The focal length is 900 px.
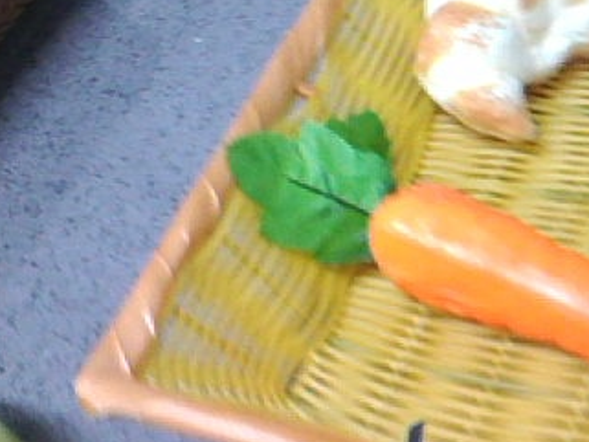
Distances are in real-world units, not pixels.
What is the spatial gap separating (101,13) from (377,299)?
255mm

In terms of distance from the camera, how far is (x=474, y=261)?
28.9 centimetres

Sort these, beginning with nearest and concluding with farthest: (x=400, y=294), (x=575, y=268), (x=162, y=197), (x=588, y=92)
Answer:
(x=575, y=268) → (x=400, y=294) → (x=588, y=92) → (x=162, y=197)

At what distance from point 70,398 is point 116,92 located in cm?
16.9

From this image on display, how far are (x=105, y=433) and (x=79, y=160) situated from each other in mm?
146

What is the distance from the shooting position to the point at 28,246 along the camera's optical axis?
0.401 metres

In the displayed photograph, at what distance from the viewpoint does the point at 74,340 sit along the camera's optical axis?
1.190 feet

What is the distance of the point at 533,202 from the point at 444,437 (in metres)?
0.107

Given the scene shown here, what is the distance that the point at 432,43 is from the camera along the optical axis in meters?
0.359

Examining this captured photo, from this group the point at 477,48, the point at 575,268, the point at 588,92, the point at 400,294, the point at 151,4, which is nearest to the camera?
the point at 575,268

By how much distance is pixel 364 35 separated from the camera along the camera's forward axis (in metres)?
0.374

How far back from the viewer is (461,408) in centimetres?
29.2

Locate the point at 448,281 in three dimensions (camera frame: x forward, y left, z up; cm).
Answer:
(29.4, -5.1, -2.0)

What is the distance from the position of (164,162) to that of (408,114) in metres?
0.115

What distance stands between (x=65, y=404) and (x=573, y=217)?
0.204 m

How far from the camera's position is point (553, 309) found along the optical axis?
0.916 ft

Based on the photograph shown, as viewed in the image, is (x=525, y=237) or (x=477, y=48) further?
(x=477, y=48)

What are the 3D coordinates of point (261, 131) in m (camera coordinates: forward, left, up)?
(0.320, 0.011, 0.031)

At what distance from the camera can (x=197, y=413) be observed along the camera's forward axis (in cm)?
24.1

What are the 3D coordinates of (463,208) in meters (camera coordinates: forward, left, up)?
(0.299, -0.056, 0.004)

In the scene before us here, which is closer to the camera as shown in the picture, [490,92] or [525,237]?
[525,237]

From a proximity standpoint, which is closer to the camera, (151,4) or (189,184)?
(189,184)

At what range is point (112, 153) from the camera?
42.7 centimetres
